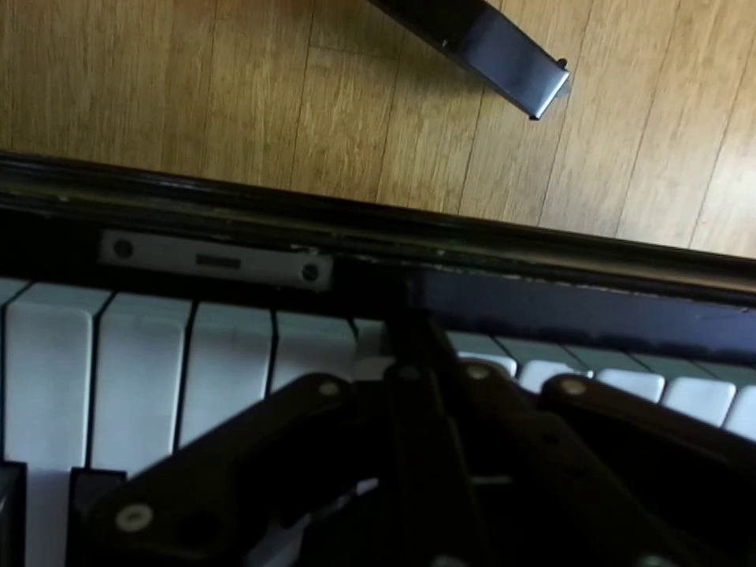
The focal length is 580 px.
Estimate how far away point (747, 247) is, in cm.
96.4
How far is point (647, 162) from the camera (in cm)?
90.3
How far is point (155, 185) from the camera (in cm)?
20.6
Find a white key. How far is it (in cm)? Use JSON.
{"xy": [144, 321], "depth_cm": 15.4}
